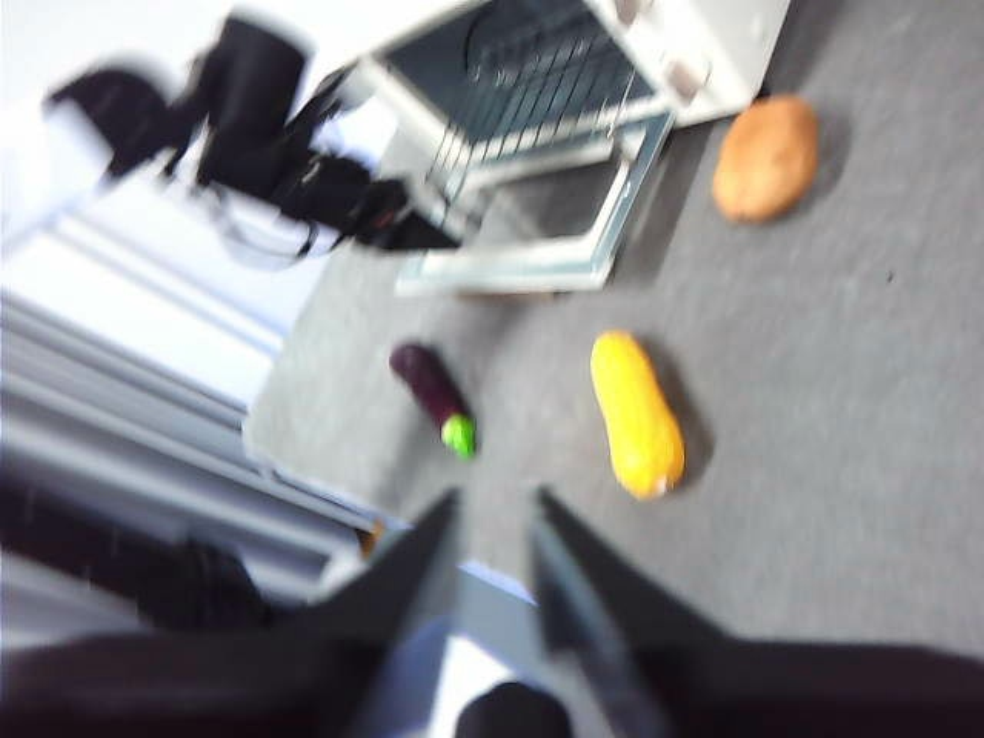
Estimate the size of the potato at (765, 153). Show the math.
Real span ~ 8.5 cm
Opposite edges: (765, 99), (765, 222)
Span in the image = 222 - 99 = 123 px
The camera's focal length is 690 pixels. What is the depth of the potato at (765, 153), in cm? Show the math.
Depth = focal length * real span / span in the image = 690 * 8.5 / 123 = 47.7 cm
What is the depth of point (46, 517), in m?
0.488
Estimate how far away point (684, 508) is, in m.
0.443
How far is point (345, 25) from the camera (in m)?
0.661
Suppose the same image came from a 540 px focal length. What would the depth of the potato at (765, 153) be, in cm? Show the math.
Depth = focal length * real span / span in the image = 540 * 8.5 / 123 = 37.3 cm
